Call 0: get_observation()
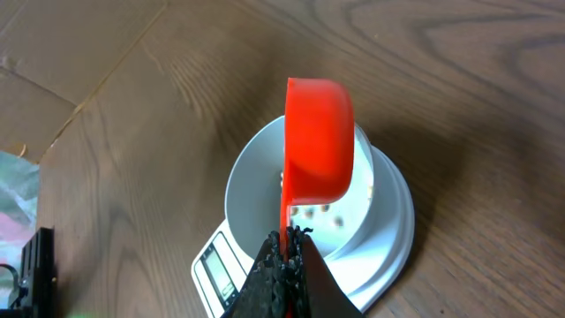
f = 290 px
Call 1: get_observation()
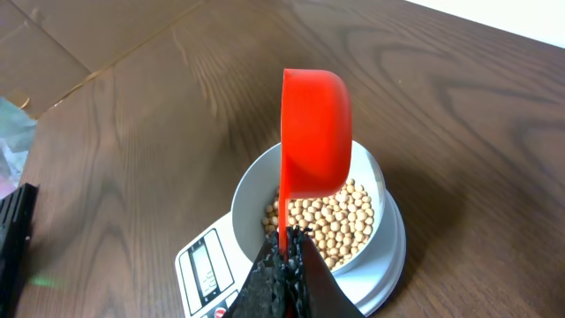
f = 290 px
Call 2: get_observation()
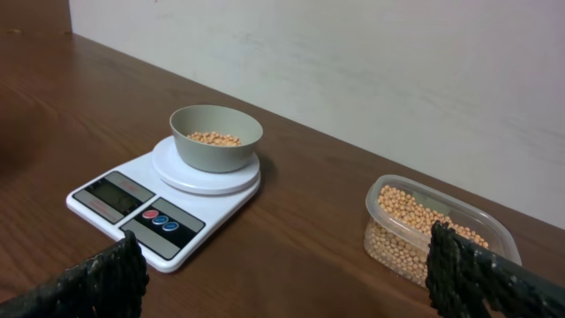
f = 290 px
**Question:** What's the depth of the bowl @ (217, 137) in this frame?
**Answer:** 42 cm

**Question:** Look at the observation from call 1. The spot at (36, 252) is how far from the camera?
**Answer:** 45 cm

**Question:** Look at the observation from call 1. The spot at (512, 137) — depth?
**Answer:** 27 cm

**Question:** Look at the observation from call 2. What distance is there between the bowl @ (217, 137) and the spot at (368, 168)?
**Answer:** 30 cm

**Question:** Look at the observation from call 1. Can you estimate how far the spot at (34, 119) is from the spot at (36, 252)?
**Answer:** 57 cm

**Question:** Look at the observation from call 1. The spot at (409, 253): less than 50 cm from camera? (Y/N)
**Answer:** Y

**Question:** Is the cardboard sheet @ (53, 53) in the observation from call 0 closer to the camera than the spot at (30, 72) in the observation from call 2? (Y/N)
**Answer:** N

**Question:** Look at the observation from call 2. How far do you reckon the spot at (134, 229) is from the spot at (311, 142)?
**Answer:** 39 cm

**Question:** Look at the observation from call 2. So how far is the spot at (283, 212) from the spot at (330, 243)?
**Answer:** 7 cm

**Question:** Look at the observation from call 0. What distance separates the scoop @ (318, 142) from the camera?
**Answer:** 10 cm

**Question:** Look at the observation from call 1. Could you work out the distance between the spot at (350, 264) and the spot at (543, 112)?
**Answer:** 25 cm

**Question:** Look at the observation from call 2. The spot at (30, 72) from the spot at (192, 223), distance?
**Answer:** 57 cm

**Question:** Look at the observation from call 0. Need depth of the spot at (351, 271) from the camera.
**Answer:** 20 cm

